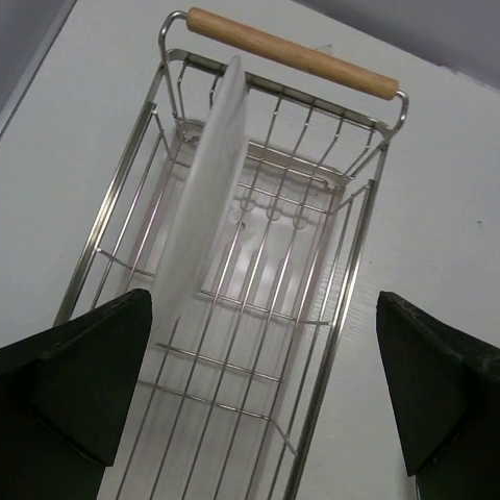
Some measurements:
**From the camera's perspective, should a hand pushing the wooden handle sideways toward the gripper start on its left or right side?**
left

**From the camera's view, which side of the wooden handle, left or right, is nearer to the gripper?**
right

